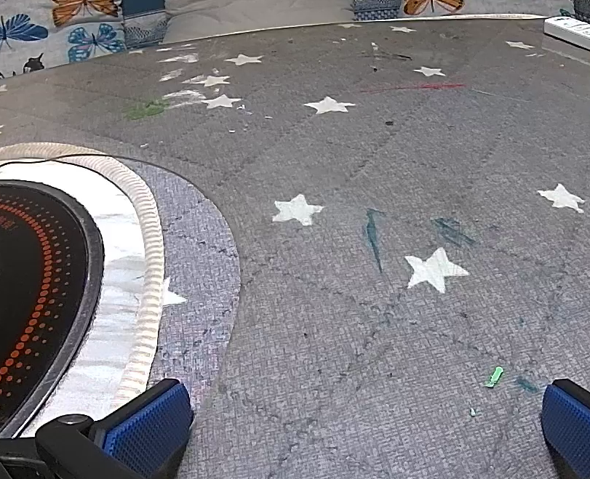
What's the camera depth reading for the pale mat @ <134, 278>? 0.224 m
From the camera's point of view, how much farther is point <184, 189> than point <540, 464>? 0.139 m
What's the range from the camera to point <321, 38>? 0.491 m
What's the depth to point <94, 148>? 0.326 m
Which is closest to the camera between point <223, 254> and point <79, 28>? Point <223, 254>
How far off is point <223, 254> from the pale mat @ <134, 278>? 0.040 m
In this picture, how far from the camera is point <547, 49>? 0.463 m
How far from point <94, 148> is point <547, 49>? 0.413 m
